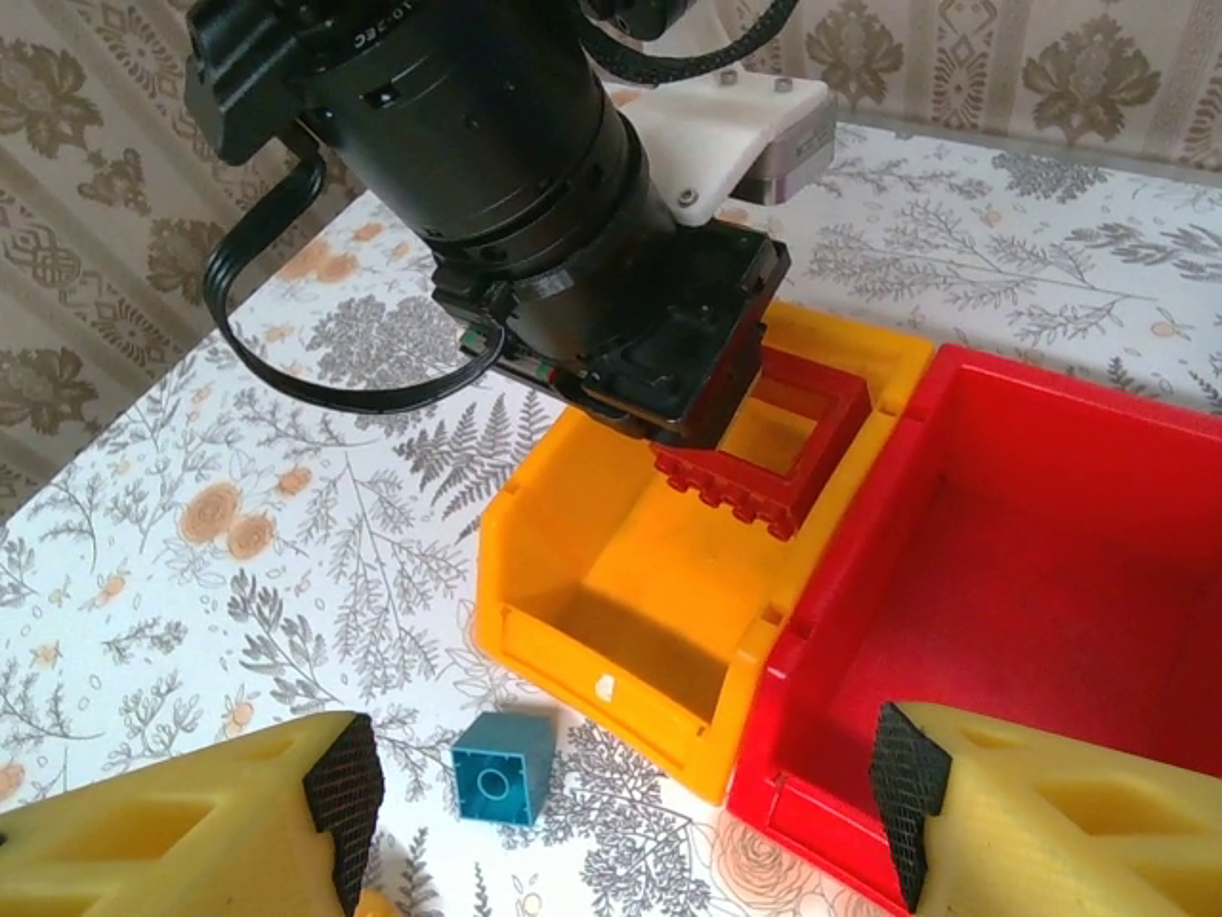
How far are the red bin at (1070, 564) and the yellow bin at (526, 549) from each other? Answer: about 216mm
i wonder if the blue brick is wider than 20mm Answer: yes
